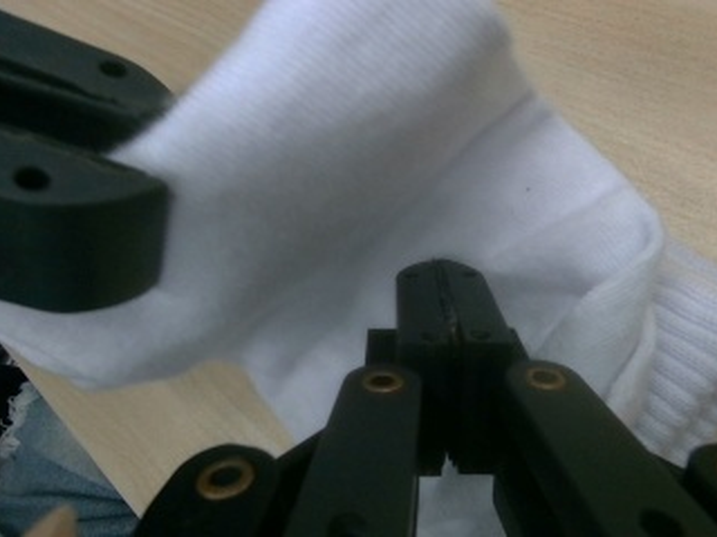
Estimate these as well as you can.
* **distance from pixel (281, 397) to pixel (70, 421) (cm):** 9.6
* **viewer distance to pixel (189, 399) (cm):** 14.8
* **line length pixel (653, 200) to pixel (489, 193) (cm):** 3.6
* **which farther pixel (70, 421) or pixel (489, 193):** pixel (70, 421)
